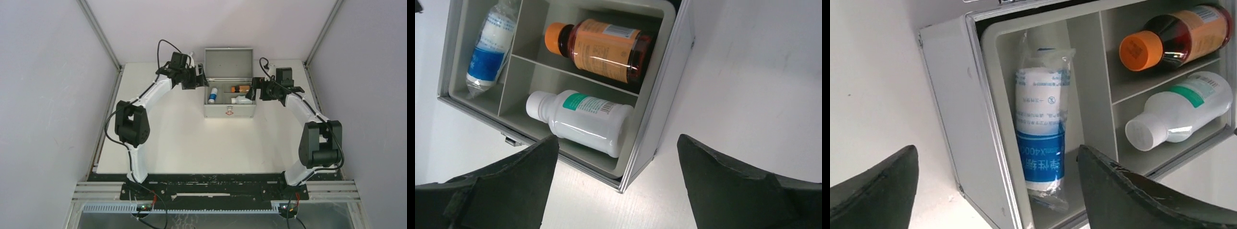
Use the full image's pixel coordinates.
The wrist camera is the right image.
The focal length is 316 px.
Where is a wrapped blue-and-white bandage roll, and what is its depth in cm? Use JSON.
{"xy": [1042, 120], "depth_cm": 20.5}
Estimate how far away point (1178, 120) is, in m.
0.256
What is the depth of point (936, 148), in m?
0.286
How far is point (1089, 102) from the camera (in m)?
0.252
